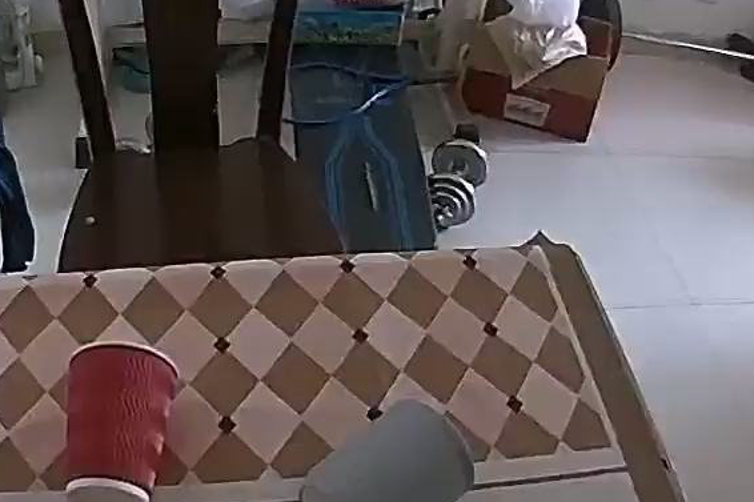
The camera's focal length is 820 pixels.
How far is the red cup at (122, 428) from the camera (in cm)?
61.3
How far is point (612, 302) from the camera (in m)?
1.804
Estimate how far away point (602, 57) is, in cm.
204.3
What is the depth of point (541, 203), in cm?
203.0
